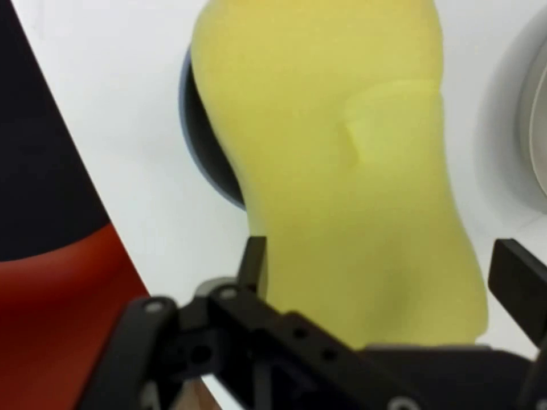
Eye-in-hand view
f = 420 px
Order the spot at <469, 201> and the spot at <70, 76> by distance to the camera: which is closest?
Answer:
the spot at <70, 76>
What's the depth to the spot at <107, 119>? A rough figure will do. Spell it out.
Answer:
thirteen inches
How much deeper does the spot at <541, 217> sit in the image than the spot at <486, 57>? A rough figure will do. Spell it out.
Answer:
three inches
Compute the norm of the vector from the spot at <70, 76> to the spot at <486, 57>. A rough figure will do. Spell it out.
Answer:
thirteen inches
